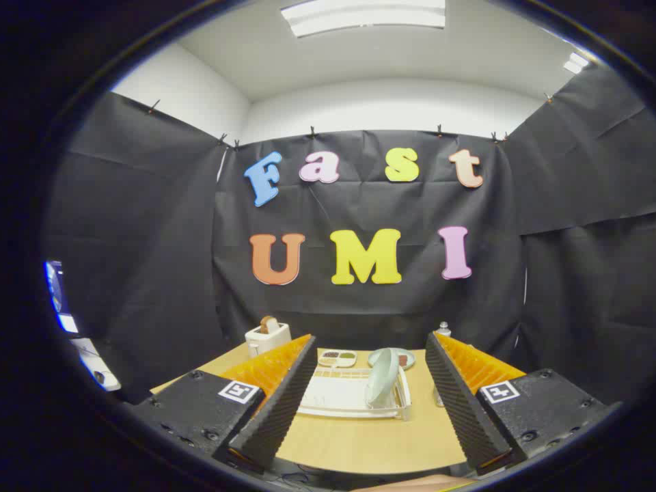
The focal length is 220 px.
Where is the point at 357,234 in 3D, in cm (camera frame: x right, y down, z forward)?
(14.5, -6.8, 107.9)

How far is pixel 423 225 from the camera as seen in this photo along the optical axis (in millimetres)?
1017

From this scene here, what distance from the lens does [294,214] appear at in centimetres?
115.1

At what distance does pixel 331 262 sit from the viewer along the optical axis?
42.95 inches

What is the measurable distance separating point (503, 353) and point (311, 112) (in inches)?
86.51

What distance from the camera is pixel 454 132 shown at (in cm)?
102.7

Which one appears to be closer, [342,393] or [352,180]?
[342,393]

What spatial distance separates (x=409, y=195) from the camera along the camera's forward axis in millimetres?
1045

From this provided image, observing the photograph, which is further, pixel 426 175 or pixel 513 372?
pixel 426 175

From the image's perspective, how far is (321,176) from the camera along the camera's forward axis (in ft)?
3.713

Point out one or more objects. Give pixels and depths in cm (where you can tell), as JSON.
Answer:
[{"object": "round plate", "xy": [402, 355]}, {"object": "small bottle", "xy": [443, 329]}, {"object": "pale green plate", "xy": [382, 378]}, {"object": "white toaster", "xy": [267, 336], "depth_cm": 74.9}, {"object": "wooden table", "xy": [368, 441]}, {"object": "small divided dish", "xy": [337, 358], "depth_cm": 81.6}]

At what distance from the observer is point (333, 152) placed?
1139 millimetres

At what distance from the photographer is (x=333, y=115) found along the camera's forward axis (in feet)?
4.143

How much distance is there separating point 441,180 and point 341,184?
53.8cm

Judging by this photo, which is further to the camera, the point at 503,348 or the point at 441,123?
the point at 441,123

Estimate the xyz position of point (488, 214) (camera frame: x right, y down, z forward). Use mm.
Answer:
(837, -202, 928)

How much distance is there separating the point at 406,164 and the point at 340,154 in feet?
1.219

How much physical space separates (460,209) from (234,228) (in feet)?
4.073
